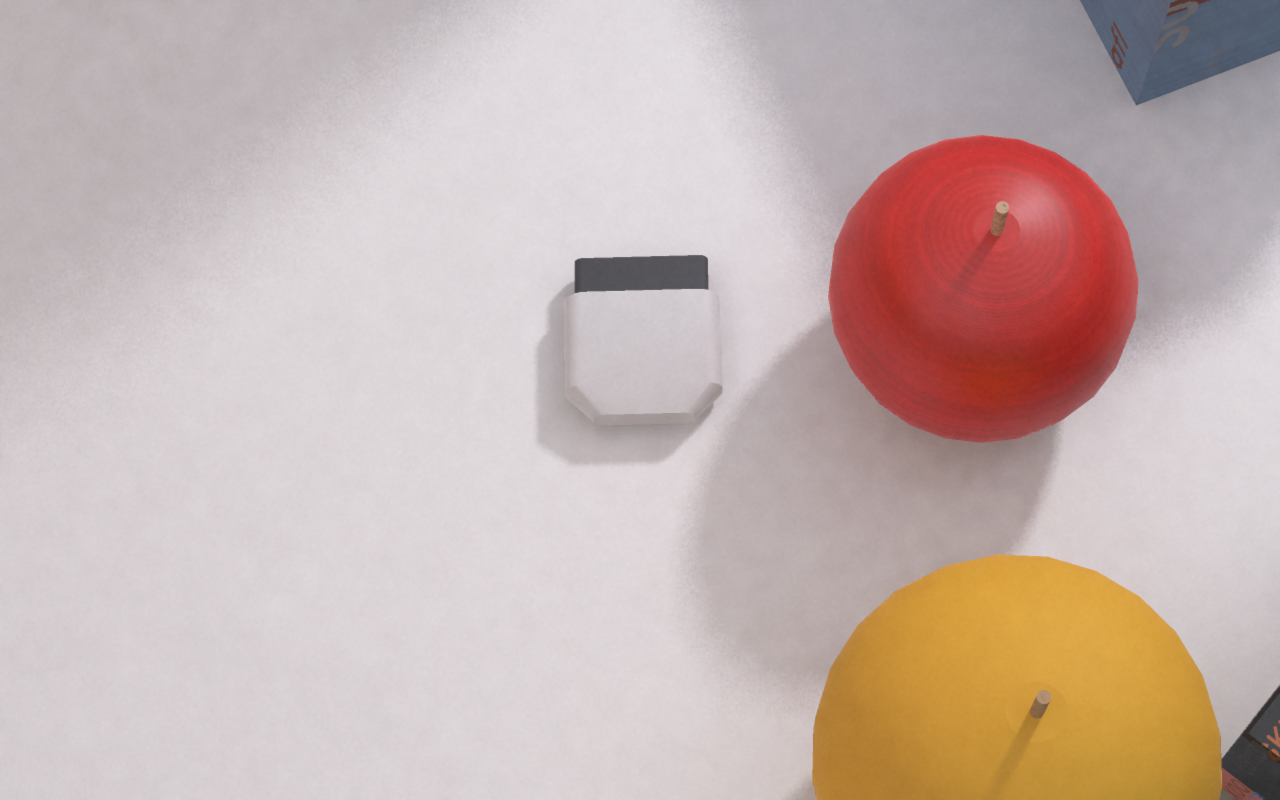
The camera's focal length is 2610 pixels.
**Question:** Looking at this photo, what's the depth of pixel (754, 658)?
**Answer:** 52.9 cm

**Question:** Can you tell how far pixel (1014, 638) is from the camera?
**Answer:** 45.9 cm

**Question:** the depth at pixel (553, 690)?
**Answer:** 52.8 cm

